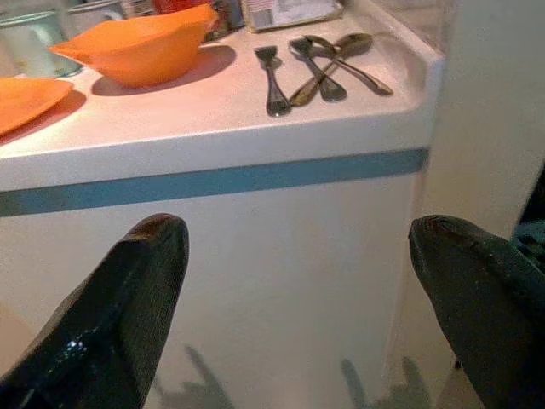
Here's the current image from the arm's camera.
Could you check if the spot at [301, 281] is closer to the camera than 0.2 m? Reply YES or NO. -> NO.
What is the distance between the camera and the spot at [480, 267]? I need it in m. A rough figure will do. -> 0.07
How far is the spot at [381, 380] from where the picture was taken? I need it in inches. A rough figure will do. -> 23
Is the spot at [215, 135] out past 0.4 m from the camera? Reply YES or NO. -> NO.
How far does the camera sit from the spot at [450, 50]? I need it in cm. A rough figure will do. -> 23
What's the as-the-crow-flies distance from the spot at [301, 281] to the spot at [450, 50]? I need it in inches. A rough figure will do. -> 11
